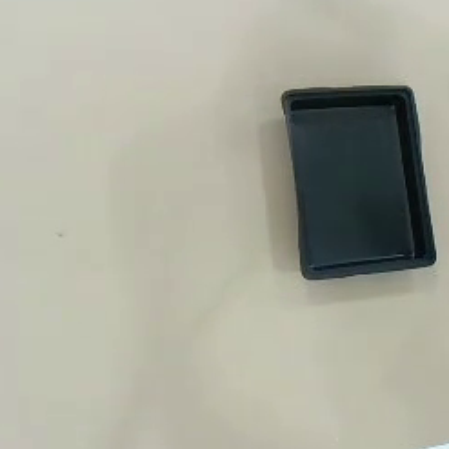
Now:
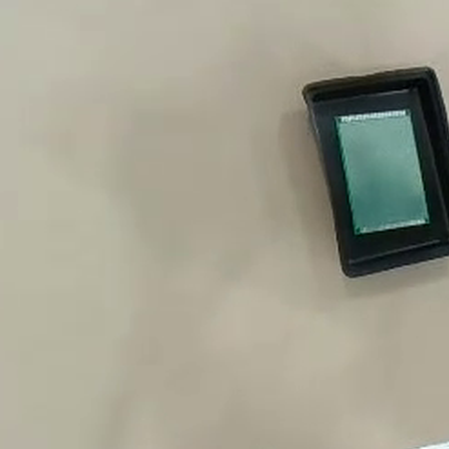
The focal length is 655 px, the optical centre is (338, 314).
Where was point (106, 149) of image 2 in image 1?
[110, 163]
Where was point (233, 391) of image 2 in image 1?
[235, 396]
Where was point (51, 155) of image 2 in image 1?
[57, 169]
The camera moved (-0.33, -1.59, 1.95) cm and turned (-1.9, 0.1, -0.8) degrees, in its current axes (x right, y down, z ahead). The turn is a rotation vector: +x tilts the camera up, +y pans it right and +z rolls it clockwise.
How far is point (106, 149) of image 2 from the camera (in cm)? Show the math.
Same point in image 1: (110, 163)
Lens distortion: too large to triangulate
Depth ≈ 58.6 cm
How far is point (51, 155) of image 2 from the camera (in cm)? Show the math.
Same point in image 1: (57, 169)
Lens distortion: too large to triangulate
Depth ≈ 57.4 cm
